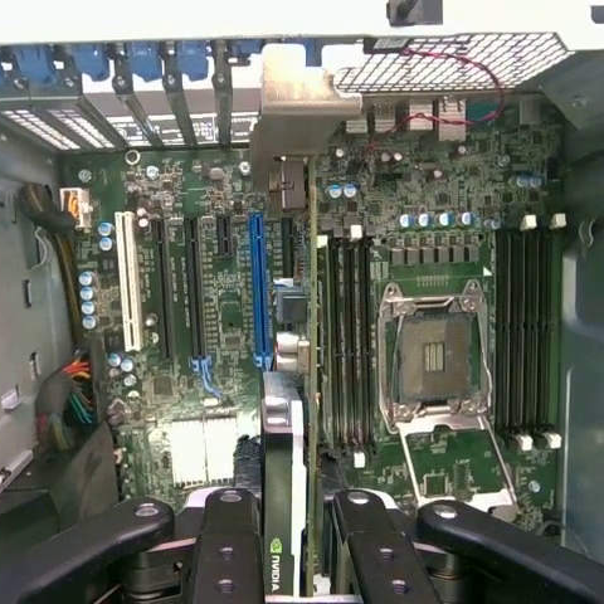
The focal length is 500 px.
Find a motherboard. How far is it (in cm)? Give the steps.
Location: (437, 246)
Endpoints: (83, 317), (558, 317)
Span in pixels = 558 − 83 = 475 px
Real span ≈ 31.6 cm
Distance from the camera = focal length × real span ÷ span in pixels = 500 × 31.6 ÷ 475 = 33.3 cm
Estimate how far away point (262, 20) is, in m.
0.163
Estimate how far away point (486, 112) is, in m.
0.311
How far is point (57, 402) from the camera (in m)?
0.257
